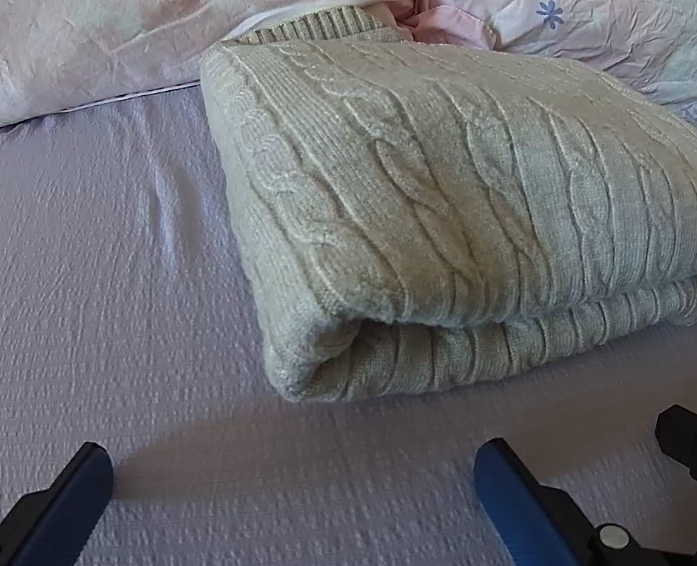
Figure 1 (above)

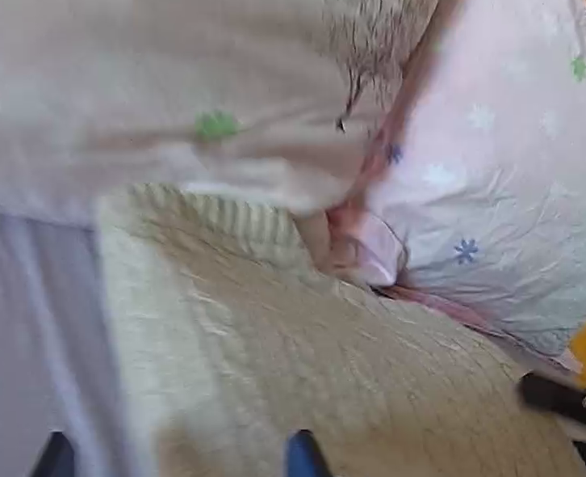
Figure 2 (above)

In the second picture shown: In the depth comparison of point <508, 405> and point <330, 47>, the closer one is point <508, 405>.
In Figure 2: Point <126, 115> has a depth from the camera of 20.8 cm.
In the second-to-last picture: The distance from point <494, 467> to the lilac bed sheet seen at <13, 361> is 15.1 cm.
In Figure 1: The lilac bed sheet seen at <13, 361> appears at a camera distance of 11.2 cm.
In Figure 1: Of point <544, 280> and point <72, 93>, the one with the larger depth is point <72, 93>.
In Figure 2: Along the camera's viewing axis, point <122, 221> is 21.8 cm out.
